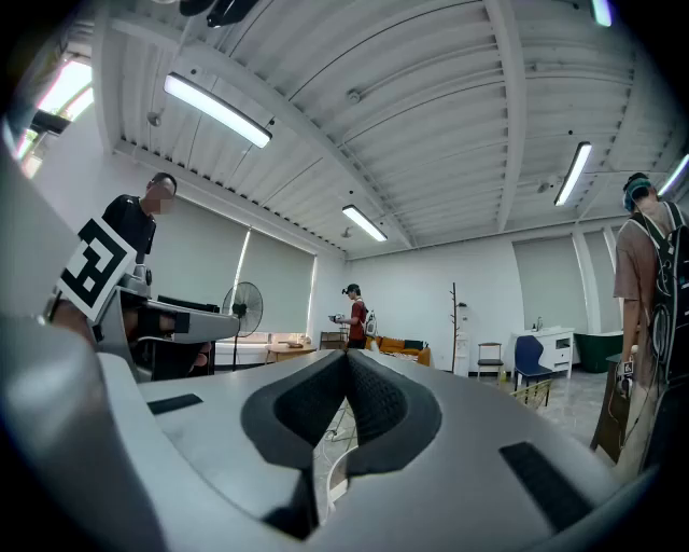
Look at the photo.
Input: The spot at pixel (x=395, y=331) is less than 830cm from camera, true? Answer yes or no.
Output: Yes
